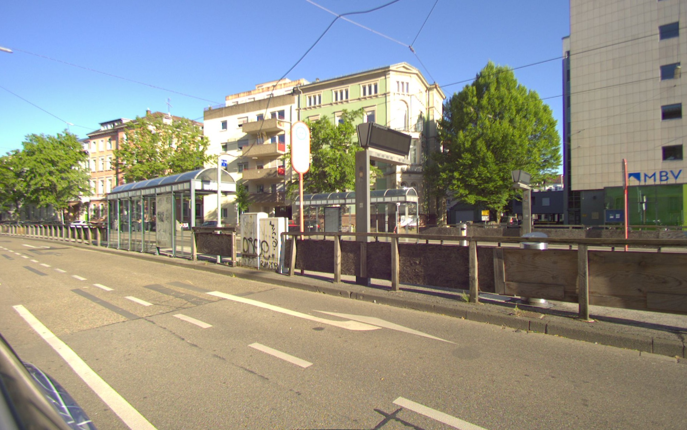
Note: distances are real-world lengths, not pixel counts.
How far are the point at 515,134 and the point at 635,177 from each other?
41.2 ft

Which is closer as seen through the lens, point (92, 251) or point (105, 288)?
point (105, 288)

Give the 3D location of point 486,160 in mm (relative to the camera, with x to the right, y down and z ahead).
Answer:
(11707, -4065, 28175)

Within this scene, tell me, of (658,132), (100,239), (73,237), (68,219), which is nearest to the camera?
(100,239)

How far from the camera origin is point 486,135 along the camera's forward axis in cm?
2850

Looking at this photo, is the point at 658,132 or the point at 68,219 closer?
the point at 658,132

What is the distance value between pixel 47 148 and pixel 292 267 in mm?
63155

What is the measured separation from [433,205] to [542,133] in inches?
512

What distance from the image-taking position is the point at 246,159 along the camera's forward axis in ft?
145

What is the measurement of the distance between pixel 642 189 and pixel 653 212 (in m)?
1.86

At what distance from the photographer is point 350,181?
101 ft

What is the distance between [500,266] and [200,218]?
61386 mm

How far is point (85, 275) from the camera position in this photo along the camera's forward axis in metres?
9.58

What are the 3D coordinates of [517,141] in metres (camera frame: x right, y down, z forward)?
(13.85, -5.43, 27.51)

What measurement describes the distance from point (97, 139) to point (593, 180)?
230 ft

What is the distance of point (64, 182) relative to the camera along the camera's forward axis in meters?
53.2

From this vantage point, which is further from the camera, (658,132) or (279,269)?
(658,132)

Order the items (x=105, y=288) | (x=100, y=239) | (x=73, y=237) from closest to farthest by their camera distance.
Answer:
(x=105, y=288) → (x=100, y=239) → (x=73, y=237)

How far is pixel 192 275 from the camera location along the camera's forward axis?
30.6ft

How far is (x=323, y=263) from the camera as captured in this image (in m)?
7.65

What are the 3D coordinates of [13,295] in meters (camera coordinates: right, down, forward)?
(-6.46, 1.58, 7.10)

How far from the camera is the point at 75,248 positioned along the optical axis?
18.8 m

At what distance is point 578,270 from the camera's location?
4.66 meters
